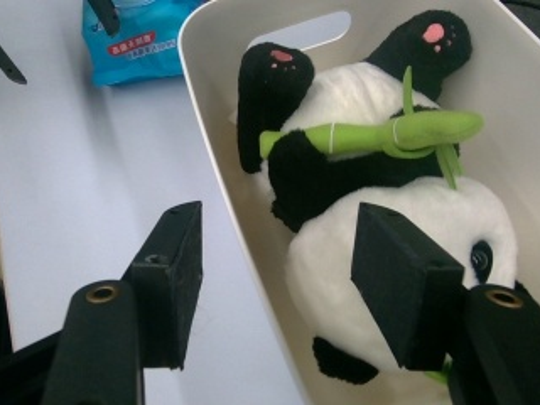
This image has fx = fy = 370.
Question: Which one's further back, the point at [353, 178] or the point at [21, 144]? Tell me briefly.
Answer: My answer is the point at [21, 144].

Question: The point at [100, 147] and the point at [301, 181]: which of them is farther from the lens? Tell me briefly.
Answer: My answer is the point at [100, 147].

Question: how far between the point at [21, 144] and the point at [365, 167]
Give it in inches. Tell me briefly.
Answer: Roughly 13.9 in in a straight line.

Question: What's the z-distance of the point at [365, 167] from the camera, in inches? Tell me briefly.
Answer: 8.8 in or so.

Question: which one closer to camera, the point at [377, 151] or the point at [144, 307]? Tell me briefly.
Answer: The point at [144, 307] is nearer the lens.

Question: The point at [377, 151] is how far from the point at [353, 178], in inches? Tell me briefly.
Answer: ~0.8 in

